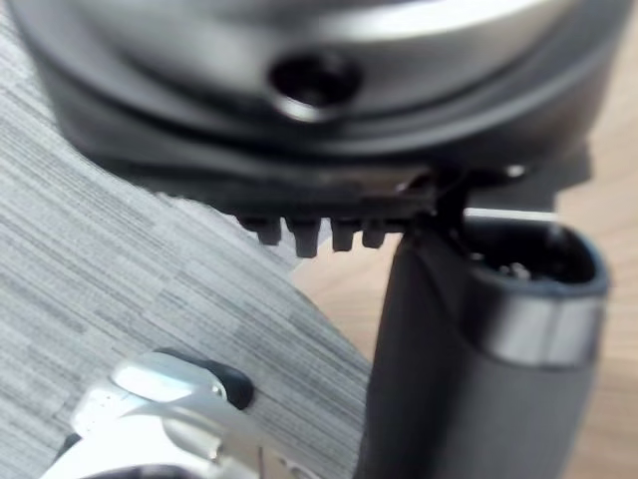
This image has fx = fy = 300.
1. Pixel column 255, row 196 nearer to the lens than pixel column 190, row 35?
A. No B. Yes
A
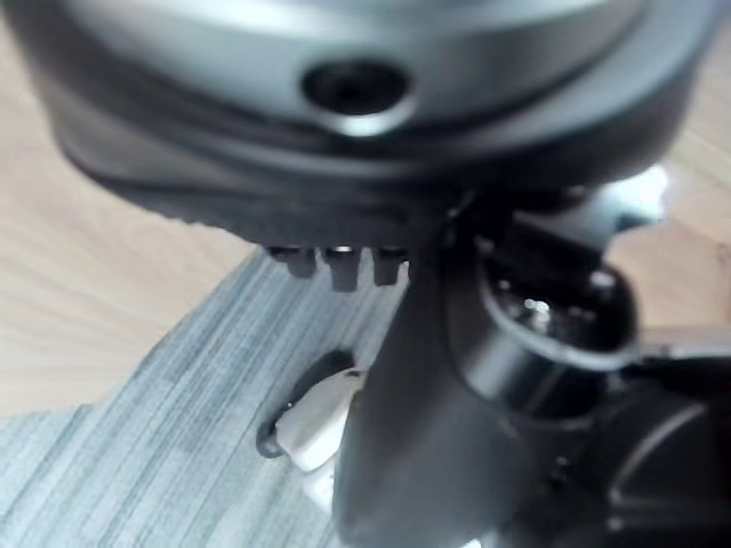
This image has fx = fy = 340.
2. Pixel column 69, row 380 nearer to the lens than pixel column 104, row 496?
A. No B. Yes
B
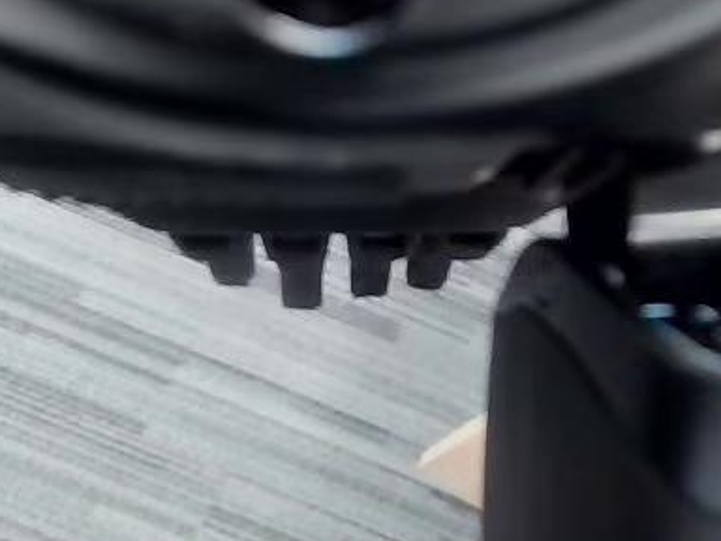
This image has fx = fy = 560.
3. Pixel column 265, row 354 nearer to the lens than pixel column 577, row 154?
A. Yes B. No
B
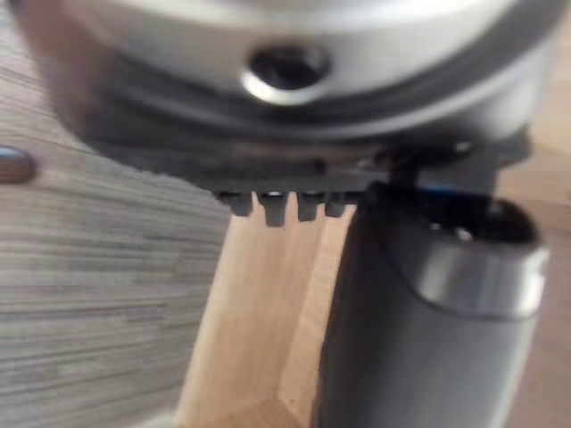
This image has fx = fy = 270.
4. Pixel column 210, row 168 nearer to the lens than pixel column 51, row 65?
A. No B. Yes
A
